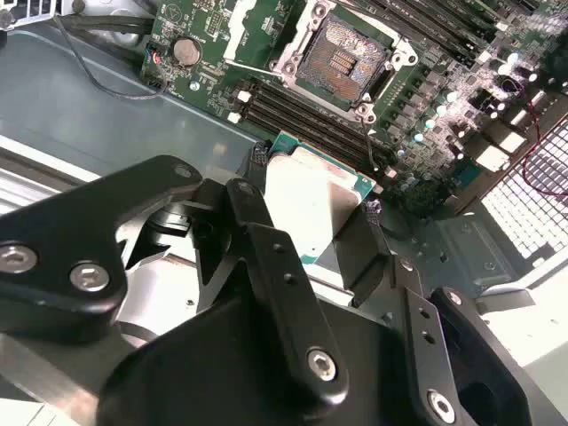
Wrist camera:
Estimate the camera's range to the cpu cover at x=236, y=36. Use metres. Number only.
0.228
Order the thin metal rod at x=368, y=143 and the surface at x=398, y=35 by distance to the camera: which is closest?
surface at x=398, y=35
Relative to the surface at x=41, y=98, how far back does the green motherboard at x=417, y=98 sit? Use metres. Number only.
0.075
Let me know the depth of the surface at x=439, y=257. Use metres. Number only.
0.287
